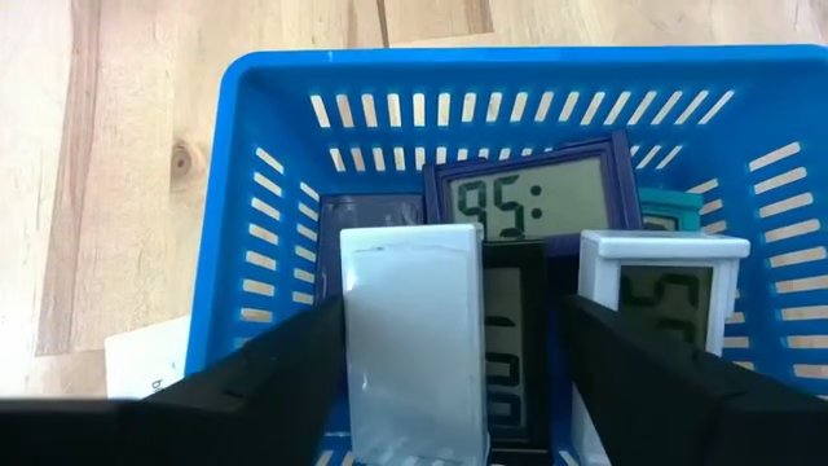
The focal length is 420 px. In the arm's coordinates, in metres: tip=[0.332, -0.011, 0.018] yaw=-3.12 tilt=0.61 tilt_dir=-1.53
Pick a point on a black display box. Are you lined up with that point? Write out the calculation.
Black display box: at (519, 343)
Going straight down, the gripper lands at: (456, 309)
Error right in the image ≈ 0.016 m
Error up in the image ≈ -0.009 m
Image right, in the arm's axes = (cos(yaw), sin(yaw)) = (cos(-3.12), sin(-3.12)) = (-1.000, -0.022)
Image up, in the arm's axes = (-sin(yaw), cos(yaw)) = (0.022, -1.000)
Move = error right * image right + error up * image up = 0.016 * (-1.000, -0.022) + (-0.009) * (0.022, -1.000) = (-0.016, 0.009) m
Target = tip + move = (0.332, -0.011) + (-0.016, 0.009) = (0.316, -0.002) m
Length of the move = sqrt((-0.016)^2 + 0.009^2) = 0.018 m
Lined up (within 0.02 m)? 0.018 < 0.02, so yes
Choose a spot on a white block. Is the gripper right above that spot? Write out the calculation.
White block: at (414, 339)
Going straight down, the gripper lands at: (456, 309)
Error right in the image ≈ -0.011 m
Error up in the image ≈ -0.008 m
Image right, in the arm's axes = (cos(yaw), sin(yaw)) = (cos(-3.12), sin(-3.12)) = (-1.000, -0.022)
Image up, in the arm's axes = (-sin(yaw), cos(yaw)) = (0.022, -1.000)
Move = error right * image right + error up * image up = -0.011 * (-1.000, -0.022) + (-0.008) * (0.022, -1.000) = (0.011, 0.008) m
Target = tip + move = (0.332, -0.011) + (0.011, 0.008) = (0.343, -0.003) m
Length of the move = sqrt(0.011^2 + 0.008^2) = 0.014 m
Lined up (within 0.02 m)? 0.014 < 0.02, so yes
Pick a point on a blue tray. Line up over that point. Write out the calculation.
Blue tray: at (246, 194)
Going straight down, the gripper lands at: (456, 309)
Error right in the image ≈ -0.052 m
Error up in the image ≈ 0.027 m
Image right, in the arm's axes = (cos(yaw), sin(yaw)) = (cos(-3.12), sin(-3.12)) = (-1.000, -0.022)
Image up, in the arm's axes = (-sin(yaw), cos(yaw)) = (0.022, -1.000)
Move = error right * image right + error up * image up = -0.052 * (-1.000, -0.022) + 0.027 * (0.022, -1.000) = (0.053, -0.026) m
Target = tip + move = (0.332, -0.011) + (0.053, -0.026) = (0.385, -0.037) m
Length of the move = sqrt(0.053^2 + (-0.026)^2) = 0.059 m
Lined up to begin with (within 0.02 m)? 0.059 >= 0.02, so no
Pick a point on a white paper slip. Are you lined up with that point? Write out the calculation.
White paper slip: at (142, 363)
Going straight down, the gripper lands at: (456, 309)
Error right in the image ≈ -0.090 m
Error up in the image ≈ -0.014 m
Image right, in the arm's axes = (cos(yaw), sin(yaw)) = (cos(-3.12), sin(-3.12)) = (-1.000, -0.022)
Image up, in the arm's axes = (-sin(yaw), cos(yaw)) = (0.022, -1.000)
Move = error right * image right + error up * image up = -0.090 * (-1.000, -0.022) + (-0.014) * (0.022, -1.000) = (0.090, 0.016) m
Target = tip + move = (0.332, -0.011) + (0.090, 0.016) = (0.422, 0.005) m
Length of the move = sqrt(0.090^2 + 0.016^2) = 0.091 m
Lined up (within 0.02 m)? 0.091 >= 0.02, so no
